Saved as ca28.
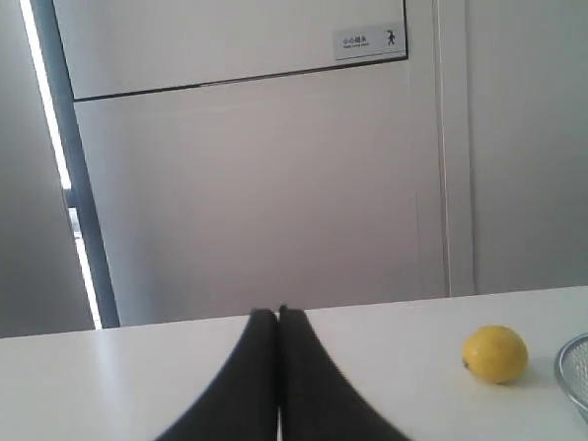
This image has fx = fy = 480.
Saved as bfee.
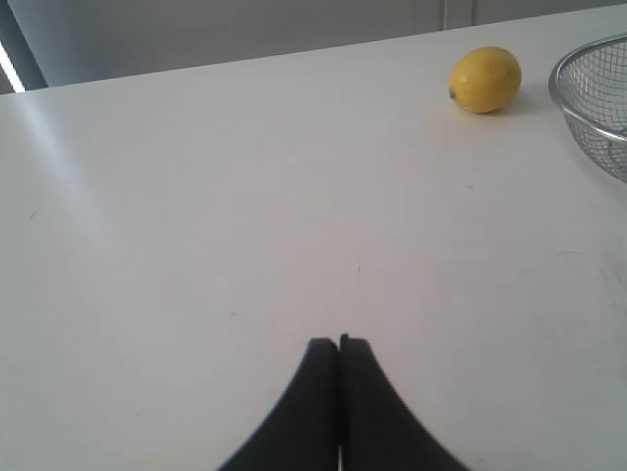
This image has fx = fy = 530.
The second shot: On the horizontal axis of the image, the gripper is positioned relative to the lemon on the left.
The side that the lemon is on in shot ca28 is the right.
